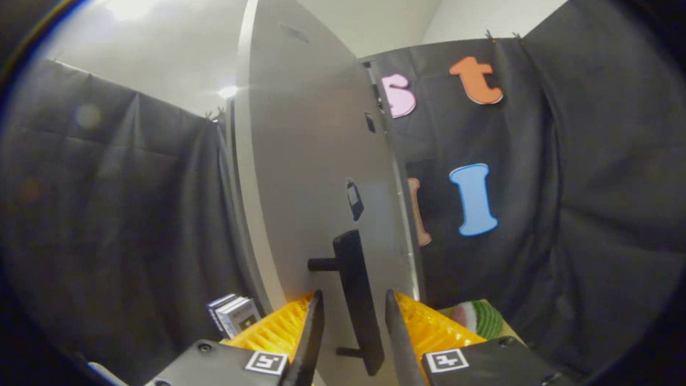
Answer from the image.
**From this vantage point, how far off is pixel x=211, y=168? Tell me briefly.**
I'd estimate 1.052 m.

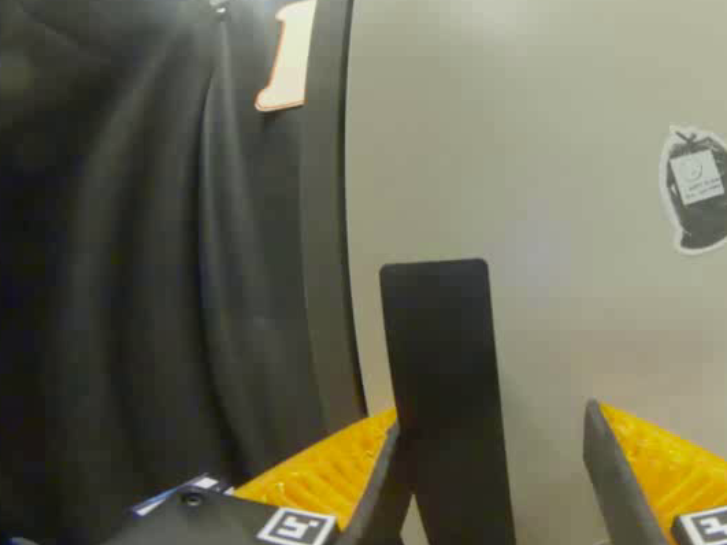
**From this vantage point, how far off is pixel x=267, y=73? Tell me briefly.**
I'd estimate 0.795 m.

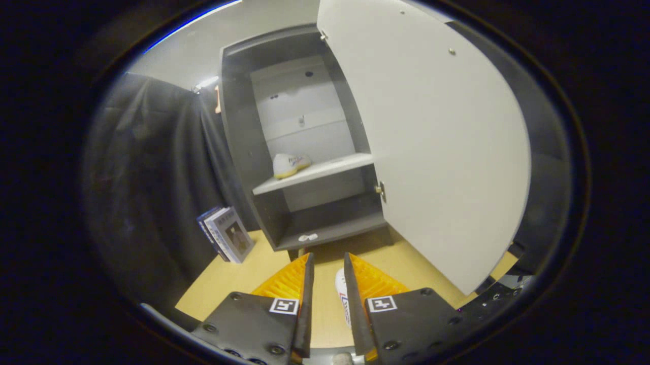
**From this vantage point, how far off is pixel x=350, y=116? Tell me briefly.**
I'd estimate 0.543 m.

